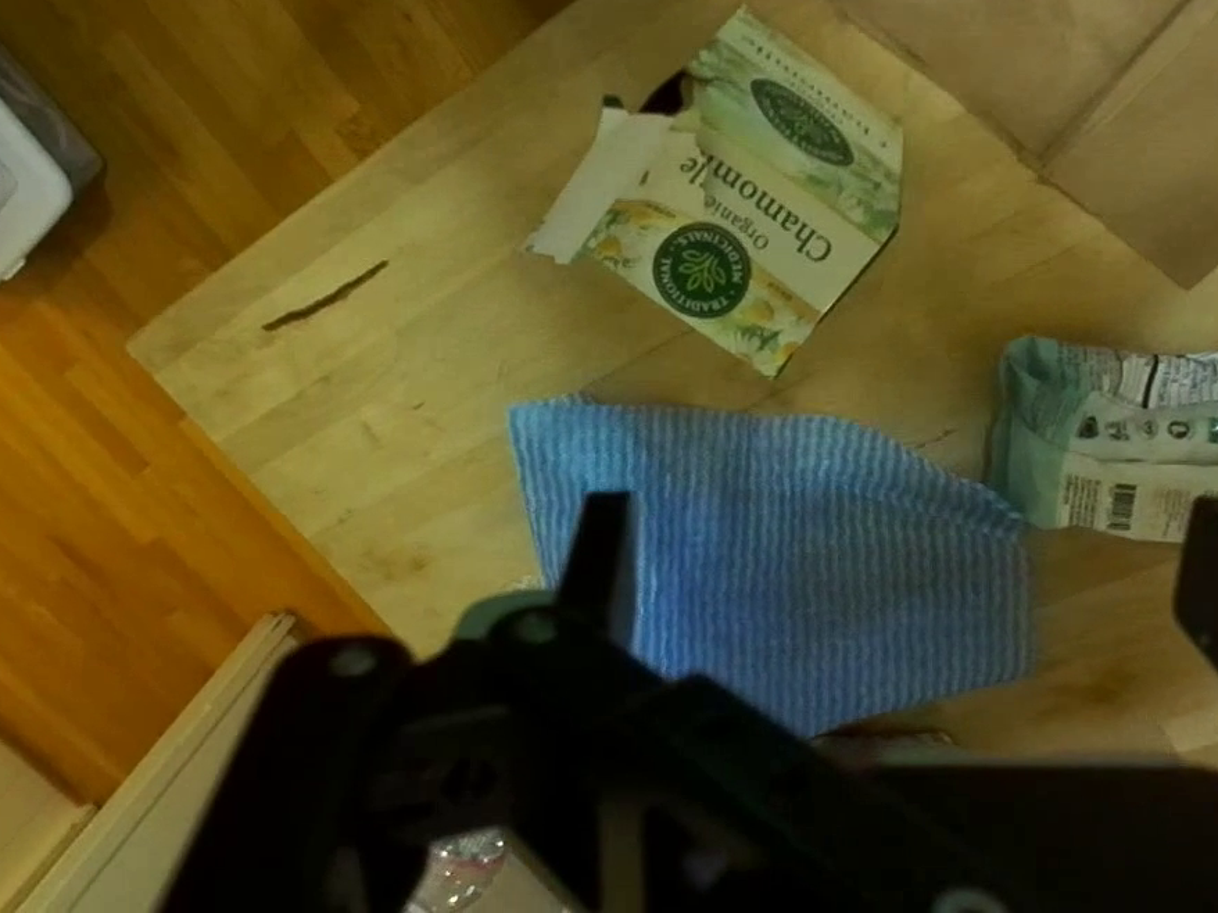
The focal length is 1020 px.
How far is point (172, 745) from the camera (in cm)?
171.7
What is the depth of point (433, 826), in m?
0.11
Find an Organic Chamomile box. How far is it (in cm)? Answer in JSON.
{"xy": [731, 200], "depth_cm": 31.3}
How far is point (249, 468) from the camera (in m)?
0.55
